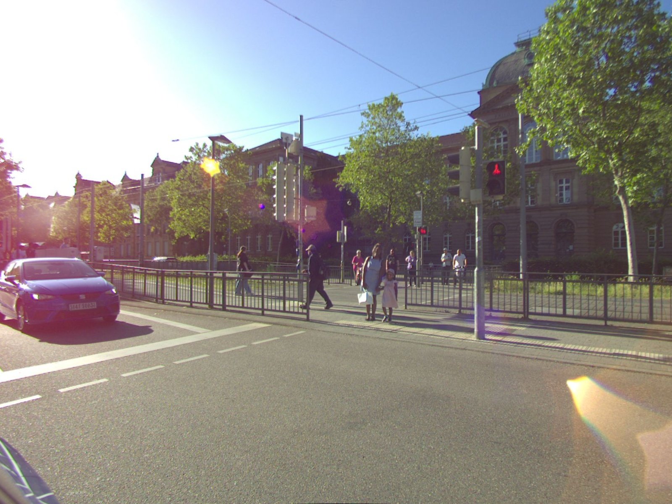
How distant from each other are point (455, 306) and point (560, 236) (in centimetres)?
3936

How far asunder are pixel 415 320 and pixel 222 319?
4325 millimetres

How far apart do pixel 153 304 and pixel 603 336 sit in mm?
11423

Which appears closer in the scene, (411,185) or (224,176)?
(411,185)

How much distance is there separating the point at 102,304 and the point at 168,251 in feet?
227

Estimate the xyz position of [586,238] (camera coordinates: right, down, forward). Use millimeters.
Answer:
(25818, -1333, 42706)

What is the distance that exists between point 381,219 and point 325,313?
1110 inches

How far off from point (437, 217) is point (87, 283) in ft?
92.6

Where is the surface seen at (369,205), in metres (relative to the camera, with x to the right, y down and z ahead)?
(2.66, -3.59, 33.10)

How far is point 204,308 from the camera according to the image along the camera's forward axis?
11622mm

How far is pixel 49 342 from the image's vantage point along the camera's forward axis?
24.9 feet

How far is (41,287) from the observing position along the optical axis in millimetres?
8650

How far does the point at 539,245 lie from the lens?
5611 cm

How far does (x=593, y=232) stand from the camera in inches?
1694

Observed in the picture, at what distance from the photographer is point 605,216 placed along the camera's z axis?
148 feet

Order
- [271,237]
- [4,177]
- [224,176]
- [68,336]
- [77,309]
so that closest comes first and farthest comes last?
[68,336] < [77,309] < [4,177] < [224,176] < [271,237]

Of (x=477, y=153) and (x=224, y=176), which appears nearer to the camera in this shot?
(x=477, y=153)

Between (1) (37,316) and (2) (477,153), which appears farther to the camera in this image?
(1) (37,316)

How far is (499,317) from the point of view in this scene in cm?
940

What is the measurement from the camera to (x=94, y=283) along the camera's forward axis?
939 centimetres

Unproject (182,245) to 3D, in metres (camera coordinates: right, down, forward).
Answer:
(-27.15, -1.21, 74.77)

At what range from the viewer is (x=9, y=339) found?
7.85 meters

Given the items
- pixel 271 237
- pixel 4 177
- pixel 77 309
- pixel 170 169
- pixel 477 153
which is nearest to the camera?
pixel 477 153
